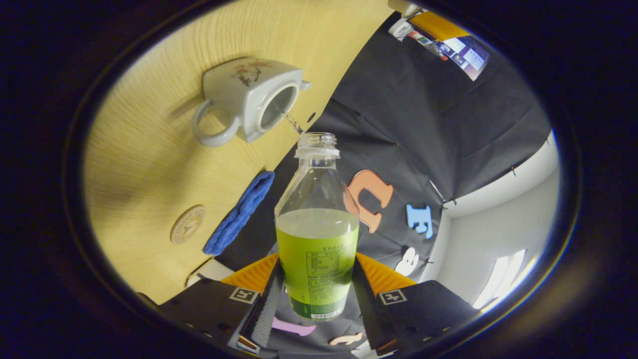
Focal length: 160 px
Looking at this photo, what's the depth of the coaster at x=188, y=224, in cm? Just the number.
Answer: 21.8
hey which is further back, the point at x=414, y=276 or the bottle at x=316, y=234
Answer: point at x=414, y=276
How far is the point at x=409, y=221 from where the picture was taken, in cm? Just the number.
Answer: 98.2
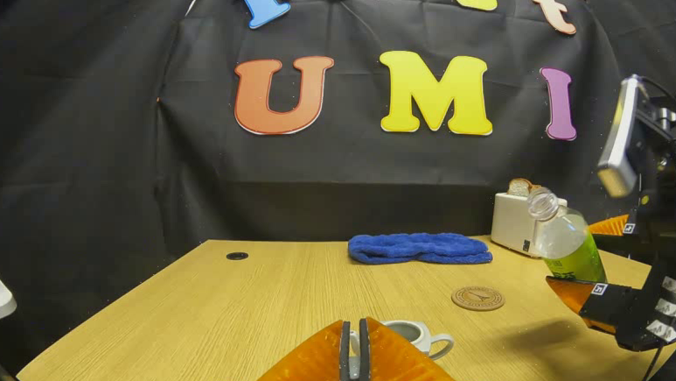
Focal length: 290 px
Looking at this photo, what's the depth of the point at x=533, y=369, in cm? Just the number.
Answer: 18.5
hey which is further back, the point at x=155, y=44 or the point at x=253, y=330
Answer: point at x=155, y=44
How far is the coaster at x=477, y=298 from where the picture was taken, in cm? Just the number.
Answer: 37.8
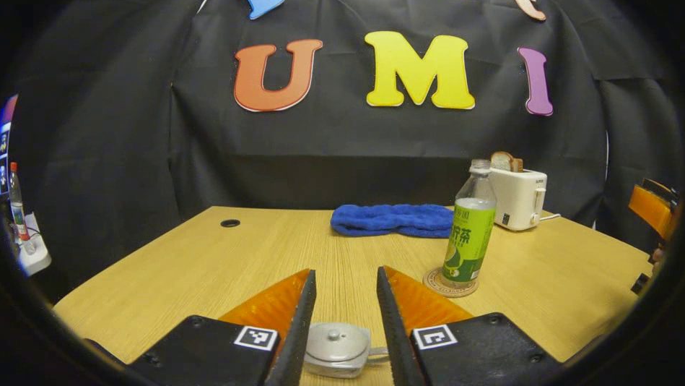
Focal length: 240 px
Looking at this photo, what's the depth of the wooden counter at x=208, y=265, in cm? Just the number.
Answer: 34.3
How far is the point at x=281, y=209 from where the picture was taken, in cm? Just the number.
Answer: 67.8
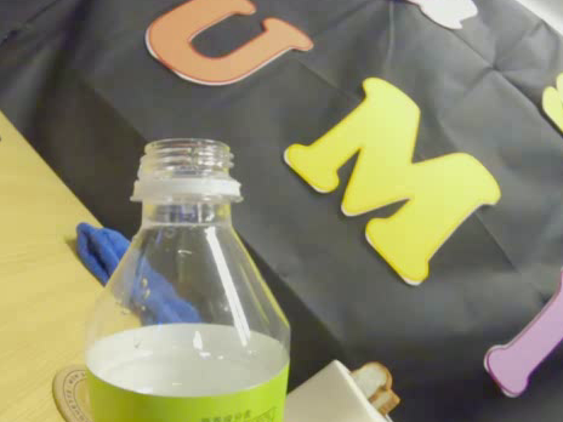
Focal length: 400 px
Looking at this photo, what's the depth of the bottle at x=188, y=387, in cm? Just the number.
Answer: 7.9
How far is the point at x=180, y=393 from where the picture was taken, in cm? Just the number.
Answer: 7.8
